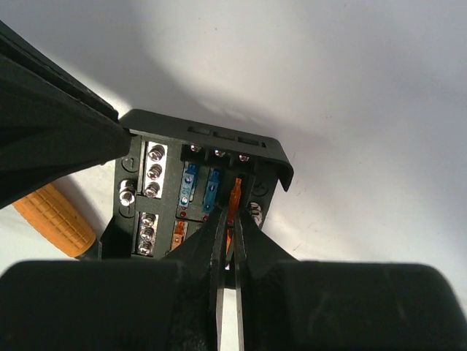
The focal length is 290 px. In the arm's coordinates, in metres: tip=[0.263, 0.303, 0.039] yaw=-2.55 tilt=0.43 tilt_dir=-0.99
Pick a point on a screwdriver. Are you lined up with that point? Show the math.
Screwdriver: pixel (46, 208)
Spot straight below the gripper: (225, 204)
Gap right in the image ≈ -0.102 m
Gap up in the image ≈ -0.004 m
Image right, in the arm's axes = (cos(yaw), sin(yaw)) = (cos(-2.55), sin(-2.55)) = (-0.830, -0.558)
Image up, in the arm's axes = (-sin(yaw), cos(yaw)) = (0.558, -0.830)
Move = gap right × image right + gap up × image up = -0.102 × (-0.830, -0.558) + (-0.004) × (0.558, -0.830) = (0.082, 0.060) m
New position = tip + move = (0.263, 0.303) + (0.082, 0.060) = (0.345, 0.363) m
Length of the move = √(0.082² + 0.060²) = 0.102 m
Lined up (within 0.02 m)? 0.102 ≥ 0.02, so no
